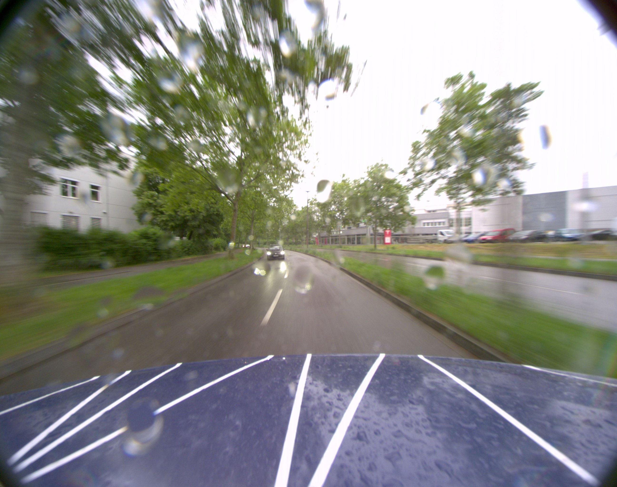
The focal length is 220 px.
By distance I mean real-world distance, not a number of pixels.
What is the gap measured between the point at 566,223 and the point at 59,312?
67.3 meters

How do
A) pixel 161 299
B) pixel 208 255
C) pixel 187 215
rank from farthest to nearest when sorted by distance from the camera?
pixel 208 255, pixel 187 215, pixel 161 299

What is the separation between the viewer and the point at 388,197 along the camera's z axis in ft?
96.0

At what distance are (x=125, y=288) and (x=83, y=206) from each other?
1038 inches

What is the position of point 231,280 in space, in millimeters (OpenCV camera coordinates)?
(-3835, 1708, 10658)

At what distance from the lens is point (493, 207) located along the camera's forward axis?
48.7 metres

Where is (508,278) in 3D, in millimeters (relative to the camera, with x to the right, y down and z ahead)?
(2936, 483, 3208)

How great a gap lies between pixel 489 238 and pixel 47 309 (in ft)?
108

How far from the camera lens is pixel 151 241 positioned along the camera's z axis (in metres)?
18.2

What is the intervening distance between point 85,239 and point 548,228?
6872 centimetres

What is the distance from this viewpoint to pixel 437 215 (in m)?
55.2

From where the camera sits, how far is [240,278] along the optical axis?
11.3 m

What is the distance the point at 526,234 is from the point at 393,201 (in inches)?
1068

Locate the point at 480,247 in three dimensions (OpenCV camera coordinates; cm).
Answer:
(1738, 20, 2199)

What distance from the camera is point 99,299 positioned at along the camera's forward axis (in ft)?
20.6

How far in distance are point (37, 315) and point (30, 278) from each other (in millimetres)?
805

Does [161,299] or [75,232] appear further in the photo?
[75,232]

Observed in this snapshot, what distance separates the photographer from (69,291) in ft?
22.7

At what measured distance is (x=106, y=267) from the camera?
45.9ft

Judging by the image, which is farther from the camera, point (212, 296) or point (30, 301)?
point (212, 296)

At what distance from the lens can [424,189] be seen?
653 inches

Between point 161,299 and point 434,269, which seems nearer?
point 161,299

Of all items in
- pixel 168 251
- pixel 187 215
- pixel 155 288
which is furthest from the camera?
pixel 187 215
